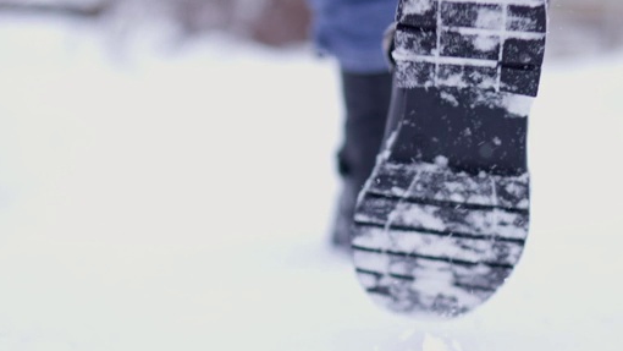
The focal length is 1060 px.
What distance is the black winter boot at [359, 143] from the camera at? About 102.7 cm
